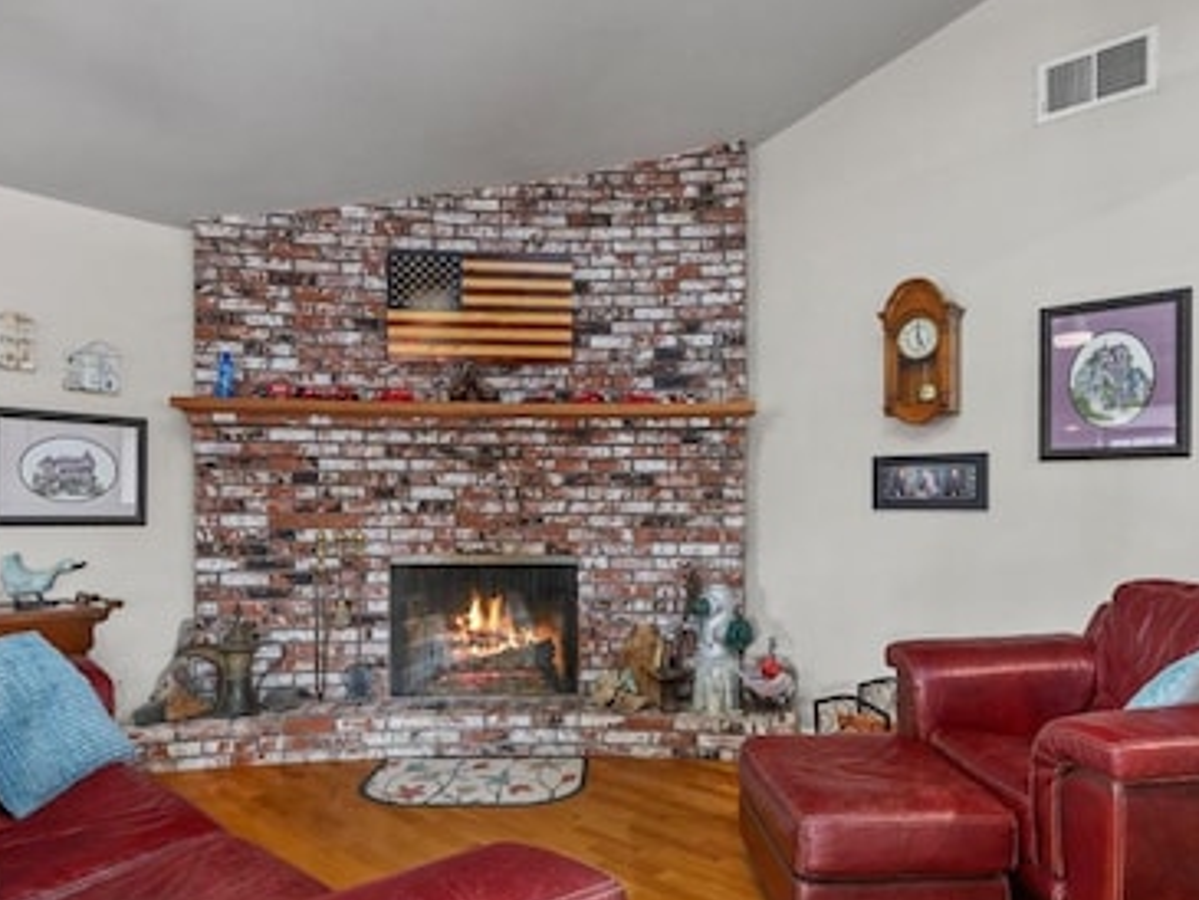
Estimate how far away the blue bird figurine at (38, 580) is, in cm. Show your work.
Edges: (2, 558), (85, 567)
Real size ≈ 34.3 cm
Size in the image = √((85 − 2)² + (567 − 558)²) = 83 px
Focal length ≈ 810 px
Distance from the camera = focal length × real size ÷ size in the image = 810 × 34.3 ÷ 83 = 334.7 cm
